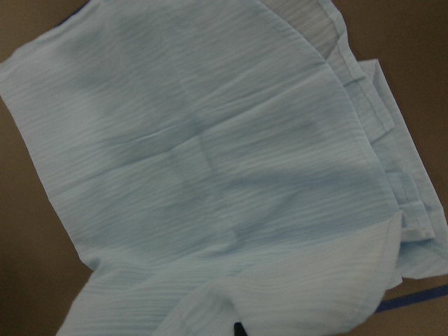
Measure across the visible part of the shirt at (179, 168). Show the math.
Physical size ≈ 41.0 cm
Edges: (36, 168), (424, 168)
Apparent size = 424 − 36 = 388 px
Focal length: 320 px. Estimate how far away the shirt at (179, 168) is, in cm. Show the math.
Depth = focal length × physical size ÷ apparent size = 320 × 41.0 ÷ 388 = 33.8 cm
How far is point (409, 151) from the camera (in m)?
0.28
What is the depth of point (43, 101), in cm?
36.6
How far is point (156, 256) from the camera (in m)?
0.36
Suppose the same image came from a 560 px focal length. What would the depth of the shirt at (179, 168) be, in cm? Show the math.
Depth = focal length × physical size ÷ apparent size = 560 × 41.0 ÷ 388 = 59.2 cm
